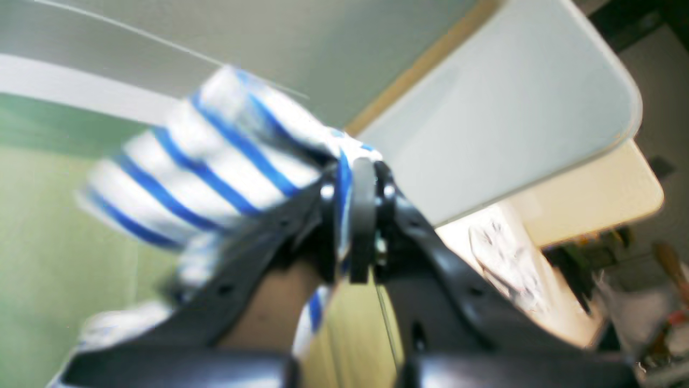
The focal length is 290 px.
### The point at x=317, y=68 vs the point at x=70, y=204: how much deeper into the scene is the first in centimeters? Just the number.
15

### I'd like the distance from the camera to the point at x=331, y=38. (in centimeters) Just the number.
44

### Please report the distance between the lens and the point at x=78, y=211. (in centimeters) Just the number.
33

